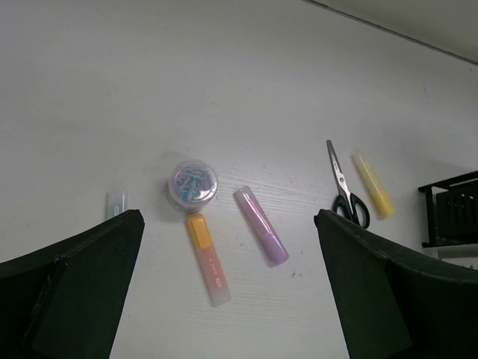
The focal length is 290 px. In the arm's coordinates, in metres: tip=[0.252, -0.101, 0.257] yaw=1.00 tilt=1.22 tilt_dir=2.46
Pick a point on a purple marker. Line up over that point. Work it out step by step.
Purple marker: at (248, 202)
Spot straight below the gripper: (178, 253)
Error right in the image ≈ 0.093 m
Error up in the image ≈ 0.072 m
Image right, in the arm's axes = (cos(yaw), sin(yaw)) = (cos(1.00), sin(1.00)) = (0.540, 0.841)
Image up, in the arm's axes = (-sin(yaw), cos(yaw)) = (-0.841, 0.540)
Move = error right × image right + error up × image up = 0.093 × (0.540, 0.841) + 0.072 × (-0.841, 0.540) = (-0.010, 0.117) m
Target = tip + move = (0.252, -0.101) + (-0.010, 0.117) = (0.242, 0.016) m
Distance to move = √((-0.010)² + 0.117²) = 0.117 m
Lined up already (within 0.02 m)? 0.117 ≥ 0.02, so no
